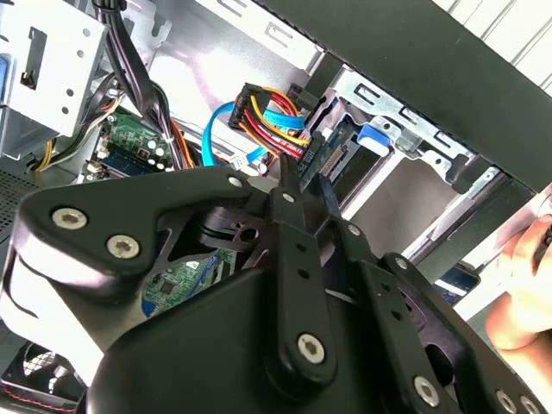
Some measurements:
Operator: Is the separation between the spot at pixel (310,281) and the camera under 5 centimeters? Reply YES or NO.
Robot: NO
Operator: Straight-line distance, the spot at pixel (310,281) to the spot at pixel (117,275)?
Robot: approx. 4.2 centimeters
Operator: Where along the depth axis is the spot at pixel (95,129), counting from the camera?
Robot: approx. 33.1 centimeters
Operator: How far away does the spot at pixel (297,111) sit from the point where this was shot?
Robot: approx. 22.3 centimeters
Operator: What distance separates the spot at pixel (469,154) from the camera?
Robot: approx. 16.8 centimeters
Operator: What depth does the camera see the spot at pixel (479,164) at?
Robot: approx. 16.9 centimeters
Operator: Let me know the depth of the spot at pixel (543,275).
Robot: approx. 36.9 centimeters
